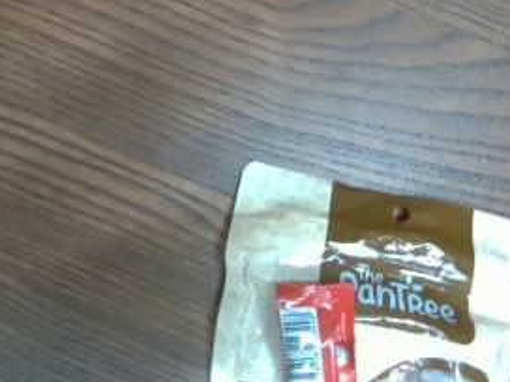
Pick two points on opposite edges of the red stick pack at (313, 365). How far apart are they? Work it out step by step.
True size ~ 2.7 cm
Edge pixels: (289, 366), (353, 365)
Apparent size = sqrt((353 - 289)**2 + (366 - 365)**2) = 64 px
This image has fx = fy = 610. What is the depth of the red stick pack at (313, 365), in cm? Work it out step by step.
Distance from the camera = focal length * true size / apparent size = 610 * 2.7 / 64 = 25.7 cm
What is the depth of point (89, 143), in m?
0.296
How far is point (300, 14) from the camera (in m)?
0.307
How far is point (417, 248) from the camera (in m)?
0.280
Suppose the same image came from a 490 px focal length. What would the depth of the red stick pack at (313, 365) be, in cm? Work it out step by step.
Distance from the camera = focal length * true size / apparent size = 490 * 2.7 / 64 = 20.7 cm
